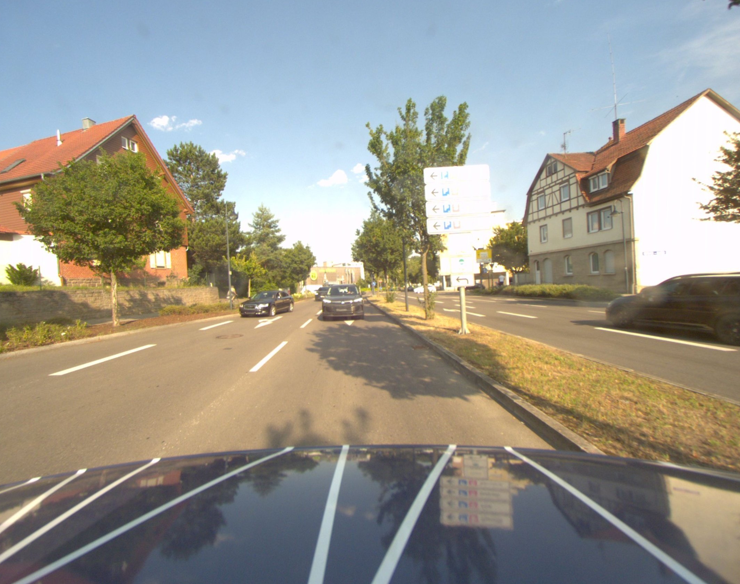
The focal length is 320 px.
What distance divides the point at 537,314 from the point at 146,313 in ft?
75.0

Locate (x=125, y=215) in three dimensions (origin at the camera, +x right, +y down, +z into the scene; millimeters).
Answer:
(-9047, -2837, 10898)

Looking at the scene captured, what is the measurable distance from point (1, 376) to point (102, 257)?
28.2ft

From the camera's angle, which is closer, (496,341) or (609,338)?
(496,341)

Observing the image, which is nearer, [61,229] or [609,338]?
[609,338]

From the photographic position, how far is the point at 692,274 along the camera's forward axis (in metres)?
21.4

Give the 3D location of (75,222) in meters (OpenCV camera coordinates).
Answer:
(-10.05, -2.36, 9.89)

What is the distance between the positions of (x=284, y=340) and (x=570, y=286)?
20840 mm

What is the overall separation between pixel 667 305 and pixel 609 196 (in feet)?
57.7

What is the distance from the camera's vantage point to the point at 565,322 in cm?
1221

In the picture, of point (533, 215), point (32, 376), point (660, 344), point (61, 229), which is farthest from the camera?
point (533, 215)

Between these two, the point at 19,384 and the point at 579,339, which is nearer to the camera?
the point at 19,384

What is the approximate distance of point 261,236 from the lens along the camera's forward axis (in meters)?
37.2

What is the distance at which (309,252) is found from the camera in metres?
37.0

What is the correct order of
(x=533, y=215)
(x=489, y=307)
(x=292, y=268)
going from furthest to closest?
(x=292, y=268) > (x=533, y=215) > (x=489, y=307)

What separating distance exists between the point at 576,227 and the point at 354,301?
69.3 ft

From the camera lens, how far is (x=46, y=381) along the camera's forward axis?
5.68 metres

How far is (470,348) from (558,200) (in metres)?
25.7

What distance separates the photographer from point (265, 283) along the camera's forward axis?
3713 cm

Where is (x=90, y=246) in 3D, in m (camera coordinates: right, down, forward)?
(-10.10, -1.64, 10.55)

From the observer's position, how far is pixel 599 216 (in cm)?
2366

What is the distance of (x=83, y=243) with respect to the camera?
10417 mm

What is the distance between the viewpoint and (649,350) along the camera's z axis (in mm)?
7472
